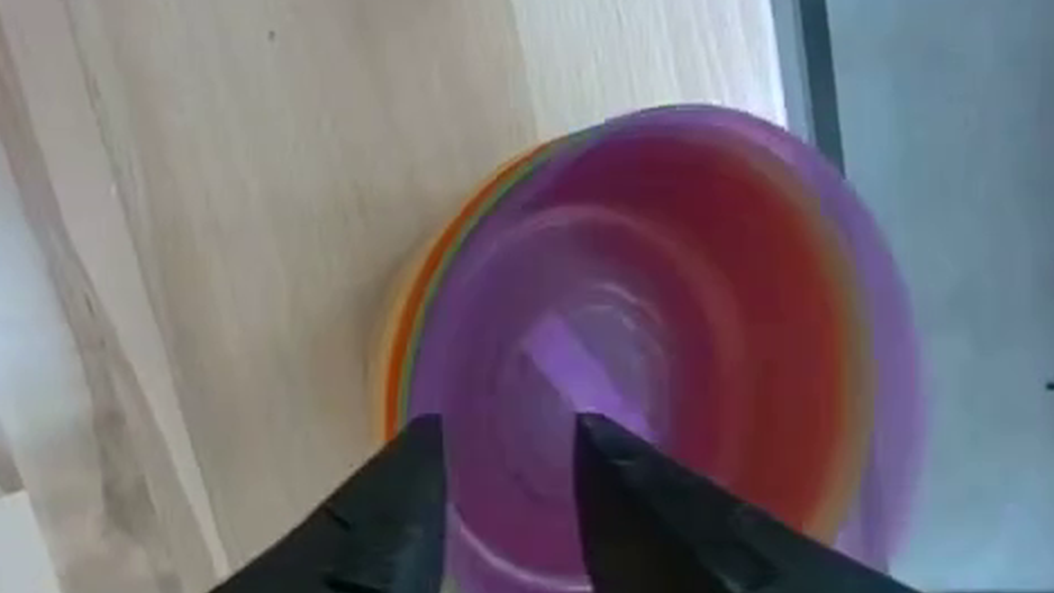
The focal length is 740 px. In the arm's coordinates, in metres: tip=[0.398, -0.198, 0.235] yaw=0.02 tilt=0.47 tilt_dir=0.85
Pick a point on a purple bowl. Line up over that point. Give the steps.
Purple bowl: at (709, 356)
Going straight down, the gripper lands at: (384, 400)
Offset right in the image: about 0.080 m
Offset up in the image: about 0.011 m
Image right, in the arm's axes = (cos(yaw), sin(yaw)) = (cos(0.02), sin(0.02)) = (1.000, 0.020)
Image up, in the arm's axes = (-sin(yaw), cos(yaw)) = (-0.020, 1.000)
Move = offset right * image right + offset up * image up = 0.080 * (1.000, 0.020) + 0.011 * (-0.020, 1.000) = (0.080, 0.013) m
New position = tip + move = (0.398, -0.198) + (0.080, 0.013) = (0.478, -0.185) m
Length of the move = sqrt(0.080^2 + 0.013^2) = 0.081 m
Lined up before the move (within 0.02 m)? 0.081 >= 0.02, so no
